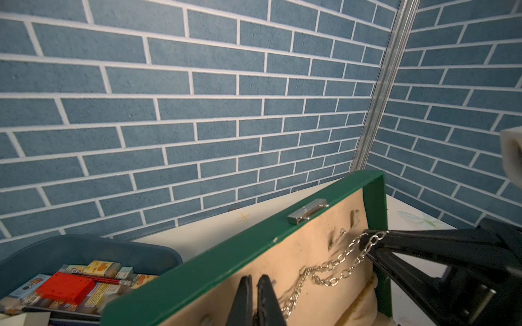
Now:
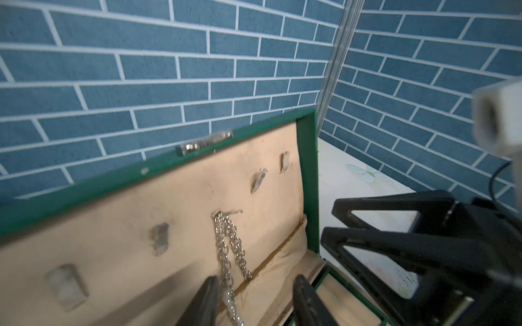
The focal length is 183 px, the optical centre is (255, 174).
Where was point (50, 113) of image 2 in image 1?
[142, 168]
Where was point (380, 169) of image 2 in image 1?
[440, 218]
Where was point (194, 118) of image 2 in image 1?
[246, 167]
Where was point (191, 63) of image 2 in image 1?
[248, 124]
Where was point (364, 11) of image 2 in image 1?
[401, 67]
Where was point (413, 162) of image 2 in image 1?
[482, 211]
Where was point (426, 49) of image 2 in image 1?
[478, 97]
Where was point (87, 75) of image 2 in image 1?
[172, 139]
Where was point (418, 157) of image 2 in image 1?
[488, 205]
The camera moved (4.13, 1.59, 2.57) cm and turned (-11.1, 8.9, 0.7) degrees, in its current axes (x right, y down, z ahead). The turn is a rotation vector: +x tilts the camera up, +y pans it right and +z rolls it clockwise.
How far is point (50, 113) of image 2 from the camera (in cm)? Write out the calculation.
Match in image 1: (142, 168)
Lens distortion: small
Corrected for the turn = (142, 168) rotated by (11.1, -8.9, -0.7) degrees = (94, 131)
Disparity in x = 94 - 50 = 44 px
Pixels from centre = 94 - 255 = -161 px
Depth = (focal length × move right - pixels from centre × move ahead) / disparity = (183 × 4.13 - (-161) × 2.57) / 44 = (755.79 - (-413.77)) / 44 = 1169.56 / 44 = 26.6 cm
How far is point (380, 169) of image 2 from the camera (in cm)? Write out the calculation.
Match in image 1: (440, 218)
Lens distortion: small
Corrected for the turn = (440, 218) rotated by (11.1, -8.9, -0.7) degrees = (387, 177)
Disparity in y = 177 - 169 = 8 px, too small to triangulate
Depth ≈ 56.3 cm
